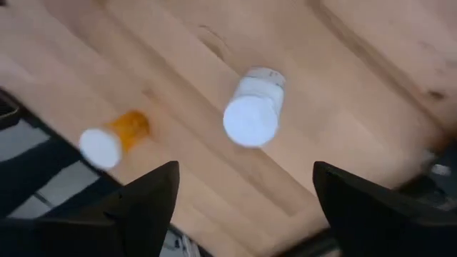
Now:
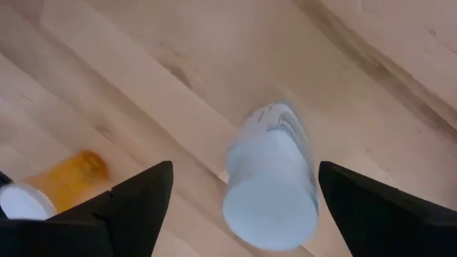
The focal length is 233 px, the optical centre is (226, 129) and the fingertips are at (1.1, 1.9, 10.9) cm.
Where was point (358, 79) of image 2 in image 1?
[343, 53]
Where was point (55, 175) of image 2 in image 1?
[116, 125]
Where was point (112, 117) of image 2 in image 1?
[158, 83]
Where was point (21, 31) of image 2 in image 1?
[92, 14]
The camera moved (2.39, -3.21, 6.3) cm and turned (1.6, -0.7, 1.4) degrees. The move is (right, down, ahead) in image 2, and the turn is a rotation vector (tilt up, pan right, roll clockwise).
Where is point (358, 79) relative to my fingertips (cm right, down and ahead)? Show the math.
Same point in image 1: (343, 53)
Lens distortion: small
With the camera's turn undone = (343, 53) rotated by (-1.6, 0.7, -1.4) degrees = (344, 57)
Parallax in y = 57 - 79 = -22 px
Pixels from centre = 57 - 129 = -72 px
Depth = (focal length * move down - pixels from centre * move ahead) / parallax = (233 * (-3.21) - (-72) * 6.3) / (-22) = (-747.93 - (-453.6)) / (-22) = -294.33 / (-22) = 13.4 cm
Right of the camera = (x - centre x) * depth / focal length = (358 - 226) * 13.4 / 233 = 7.6 cm
Down from the camera = (y - centre y) * depth / focal length = (79 - 129) * 13.4 / 233 = -2.9 cm
Offset = (right, down, depth) - fingertips = (7.6, -2.9, 13.4) - (1.1, 1.9, 10.9) = (6.5, -4.8, 2.5) cm
Would closing now pinch that exact spot? no
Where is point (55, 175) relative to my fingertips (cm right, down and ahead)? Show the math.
Same point in image 1: (116, 125)
Lens distortion: small
With the camera's turn undone = (116, 125) rotated by (-1.6, 0.7, -1.4) degrees = (119, 134)
Parallax in x = 119 - 55 = 64 px
Pixels from centre = 119 - 226 = -107 px
Depth = (focal length * move right - pixels from centre * move ahead) / parallax = (233 * 2.39 - (-107) * 6.3) / 64 = (556.87 - (-674.1)) / 64 = 1230.97 / 64 = 19.2 cm
Right of the camera ≈ -14.3 cm
Down from the camera ≈ 3.8 cm
Offset = (right, down, depth) - fingertips = (-14.3, 3.8, 19.2) - (1.1, 1.9, 10.9) = (-15.4, 1.9, 8.3) cm
Would closing now pinch that exact spot? no
